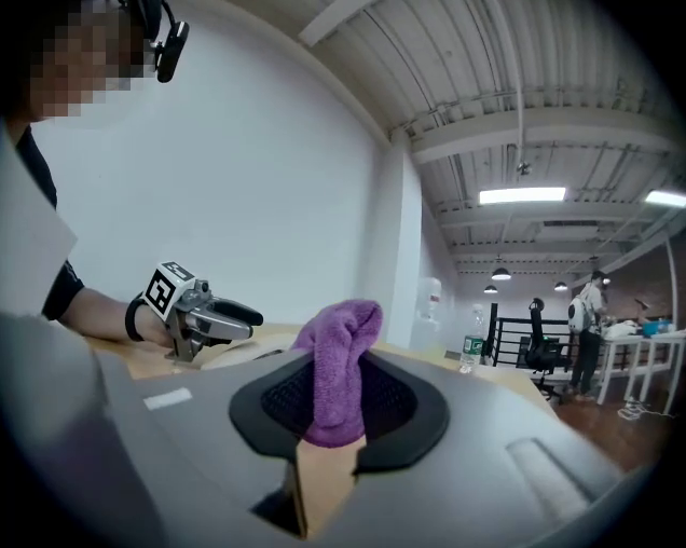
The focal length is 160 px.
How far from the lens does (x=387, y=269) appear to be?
4.090 feet

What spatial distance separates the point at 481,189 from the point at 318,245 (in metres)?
3.131

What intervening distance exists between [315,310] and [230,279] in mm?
507

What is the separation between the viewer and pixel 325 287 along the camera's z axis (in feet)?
3.362

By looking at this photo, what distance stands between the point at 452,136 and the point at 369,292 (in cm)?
193.4

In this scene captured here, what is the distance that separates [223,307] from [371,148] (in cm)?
188.0

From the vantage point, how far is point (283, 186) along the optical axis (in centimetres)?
80.1

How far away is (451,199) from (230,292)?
3655 millimetres

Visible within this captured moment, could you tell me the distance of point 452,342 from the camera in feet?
14.542

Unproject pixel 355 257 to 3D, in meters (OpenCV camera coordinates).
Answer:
(0.095, -0.128, 1.234)

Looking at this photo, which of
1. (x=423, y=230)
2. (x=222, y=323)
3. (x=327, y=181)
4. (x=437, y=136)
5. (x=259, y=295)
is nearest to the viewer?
(x=222, y=323)

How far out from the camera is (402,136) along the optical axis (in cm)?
149.2

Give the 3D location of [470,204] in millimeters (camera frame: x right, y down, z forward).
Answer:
(2568, -1390, 2610)

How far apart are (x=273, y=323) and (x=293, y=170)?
859 mm

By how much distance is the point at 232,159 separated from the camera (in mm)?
594

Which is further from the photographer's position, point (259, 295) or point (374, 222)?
point (374, 222)

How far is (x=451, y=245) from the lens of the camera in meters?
4.457

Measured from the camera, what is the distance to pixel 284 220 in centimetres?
81.8

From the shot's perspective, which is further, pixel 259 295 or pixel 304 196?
pixel 304 196

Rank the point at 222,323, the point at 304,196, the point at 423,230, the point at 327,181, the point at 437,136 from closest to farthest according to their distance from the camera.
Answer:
the point at 222,323 → the point at 304,196 → the point at 327,181 → the point at 437,136 → the point at 423,230

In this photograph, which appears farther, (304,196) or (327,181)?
(327,181)

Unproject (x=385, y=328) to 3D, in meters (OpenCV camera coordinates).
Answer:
(0.311, 0.401, 1.141)

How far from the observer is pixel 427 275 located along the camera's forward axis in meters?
2.829
